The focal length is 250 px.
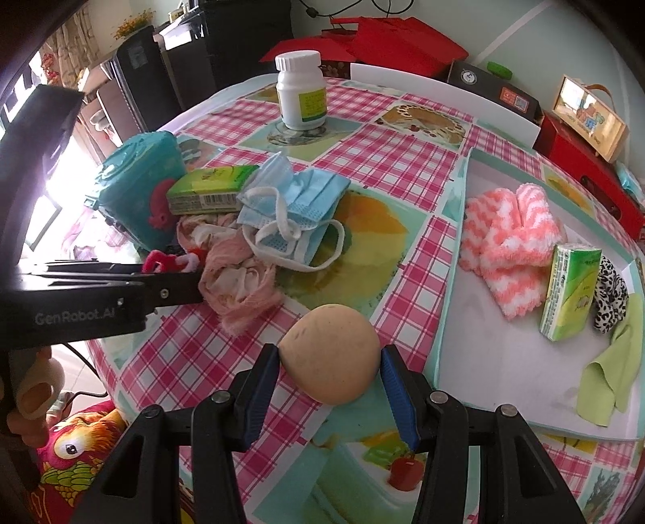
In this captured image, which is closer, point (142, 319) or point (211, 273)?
point (142, 319)

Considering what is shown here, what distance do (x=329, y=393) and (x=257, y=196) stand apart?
12.0 cm

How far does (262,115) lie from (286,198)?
24.9 cm

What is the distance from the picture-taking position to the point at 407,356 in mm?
135

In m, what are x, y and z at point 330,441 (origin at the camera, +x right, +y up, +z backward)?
(0.002, -0.084, -0.113)

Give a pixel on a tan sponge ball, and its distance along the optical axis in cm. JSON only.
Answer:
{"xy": [331, 353], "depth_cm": 11.0}

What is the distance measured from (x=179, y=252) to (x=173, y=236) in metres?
0.020

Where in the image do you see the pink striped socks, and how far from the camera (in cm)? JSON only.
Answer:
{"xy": [508, 241], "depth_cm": 12.5}

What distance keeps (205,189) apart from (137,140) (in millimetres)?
92

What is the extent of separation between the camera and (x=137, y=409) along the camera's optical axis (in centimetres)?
11.5

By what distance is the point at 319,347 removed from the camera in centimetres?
11.1

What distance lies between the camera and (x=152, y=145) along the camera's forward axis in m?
0.127

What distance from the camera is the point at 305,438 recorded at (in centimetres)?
11.4

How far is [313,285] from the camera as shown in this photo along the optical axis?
0.160 m

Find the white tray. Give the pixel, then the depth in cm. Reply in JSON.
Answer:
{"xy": [463, 322], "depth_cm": 13.7}

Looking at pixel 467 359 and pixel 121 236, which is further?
pixel 121 236

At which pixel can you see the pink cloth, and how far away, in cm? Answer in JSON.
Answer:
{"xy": [238, 277], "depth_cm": 14.1}

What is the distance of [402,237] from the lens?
0.566ft

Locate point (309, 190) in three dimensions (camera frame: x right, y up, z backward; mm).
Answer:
(-12, 66, -164)

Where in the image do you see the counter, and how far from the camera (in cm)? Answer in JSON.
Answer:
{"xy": [386, 169], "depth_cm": 21.4}

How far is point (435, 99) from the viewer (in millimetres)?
340

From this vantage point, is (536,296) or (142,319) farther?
(536,296)
